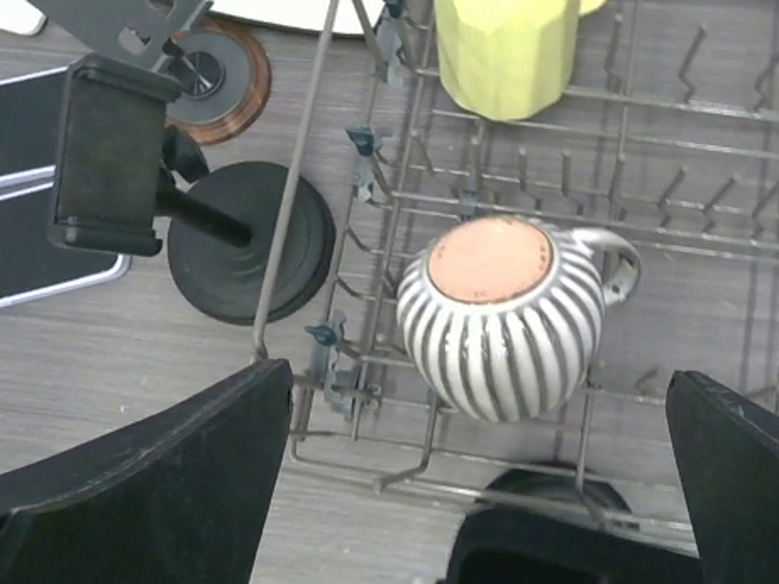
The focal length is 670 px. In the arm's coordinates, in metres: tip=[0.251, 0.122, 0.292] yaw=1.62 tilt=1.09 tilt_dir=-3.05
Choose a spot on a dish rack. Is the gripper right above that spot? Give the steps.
Dish rack: at (725, 129)
Spot straight below the gripper: (509, 419)
Error right in the image ≈ 0.140 m
Error up in the image ≈ 0.195 m
Image right, in the arm's axes = (cos(yaw), sin(yaw)) = (cos(1.62), sin(1.62)) = (-0.049, 0.999)
Image up, in the arm's axes = (-sin(yaw), cos(yaw)) = (-0.999, -0.049)
Move = error right × image right + error up × image up = 0.140 × (-0.049, 0.999) + 0.195 × (-0.999, -0.049) = (-0.202, 0.130) m
New position = tip + move = (0.251, 0.122) + (-0.202, 0.130) = (0.049, 0.252) m
Distance to move = √((-0.202)² + 0.130²) = 0.240 m
Lined up (within 0.02 m)? 0.240 ≥ 0.02, so no
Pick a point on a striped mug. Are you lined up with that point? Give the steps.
Striped mug: at (503, 302)
Spot straight below the gripper: (509, 419)
Error right in the image ≈ -0.002 m
Error up in the image ≈ 0.048 m
Image right, in the arm's axes = (cos(yaw), sin(yaw)) = (cos(1.62), sin(1.62)) = (-0.049, 0.999)
Image up, in the arm's axes = (-sin(yaw), cos(yaw)) = (-0.999, -0.049)
Move = error right × image right + error up × image up = -0.002 × (-0.049, 0.999) + 0.048 × (-0.999, -0.049) = (-0.048, -0.004) m
New position = tip + move = (0.251, 0.122) + (-0.048, -0.004) = (0.203, 0.118) m
Distance to move = √((-0.048)² + (-0.004)²) = 0.048 m
Lined up (within 0.02 m)? 0.048 ≥ 0.02, so no
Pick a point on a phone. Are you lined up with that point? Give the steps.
Phone: at (2, 263)
Spot straight below the gripper: (509, 419)
Error right in the image ≈ -0.346 m
Error up in the image ≈ 0.105 m
Image right, in the arm's axes = (cos(yaw), sin(yaw)) = (cos(1.62), sin(1.62)) = (-0.049, 0.999)
Image up, in the arm's axes = (-sin(yaw), cos(yaw)) = (-0.999, -0.049)
Move = error right × image right + error up × image up = -0.346 × (-0.049, 0.999) + 0.105 × (-0.999, -0.049) = (-0.088, -0.351) m
New position = tip + move = (0.251, 0.122) + (-0.088, -0.351) = (0.163, -0.229) m
Distance to move = √((-0.088)² + (-0.351)²) = 0.362 m
Lined up (within 0.02 m)? 0.362 ≥ 0.02, so no
